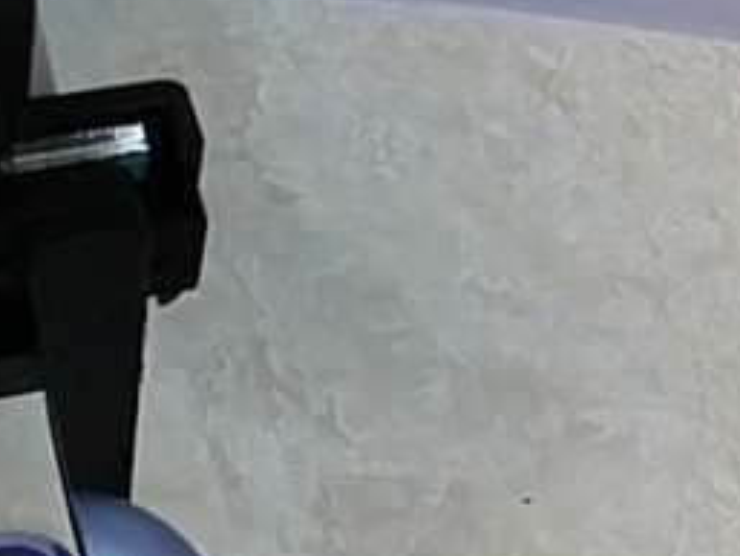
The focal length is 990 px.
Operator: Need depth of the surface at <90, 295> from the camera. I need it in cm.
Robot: Approx. 15.3 cm.
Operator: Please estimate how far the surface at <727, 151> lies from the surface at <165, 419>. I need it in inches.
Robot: Approx. 15.8 in.
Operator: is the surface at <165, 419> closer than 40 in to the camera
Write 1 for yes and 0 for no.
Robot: 1
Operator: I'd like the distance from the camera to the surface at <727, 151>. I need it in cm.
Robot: Approx. 62.0 cm.
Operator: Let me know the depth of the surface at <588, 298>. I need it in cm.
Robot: Approx. 53.0 cm.
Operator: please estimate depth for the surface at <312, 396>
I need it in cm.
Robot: Approx. 46.8 cm.
